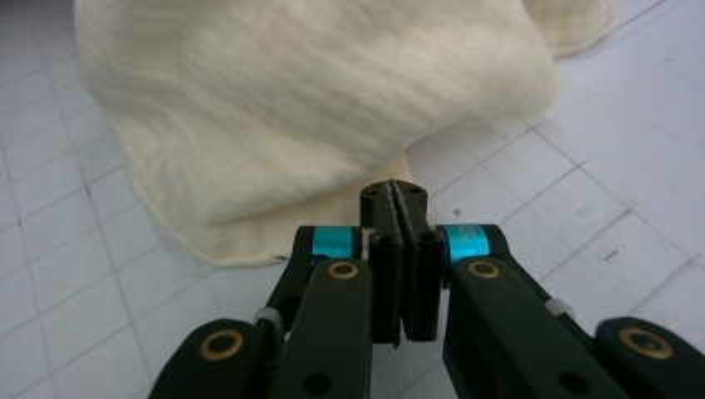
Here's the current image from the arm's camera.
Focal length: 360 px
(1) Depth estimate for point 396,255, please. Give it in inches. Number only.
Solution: 2.9
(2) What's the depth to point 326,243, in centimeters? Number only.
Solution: 8.1
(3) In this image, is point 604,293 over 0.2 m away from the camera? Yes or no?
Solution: No.
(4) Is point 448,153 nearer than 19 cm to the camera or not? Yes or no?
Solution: Yes.
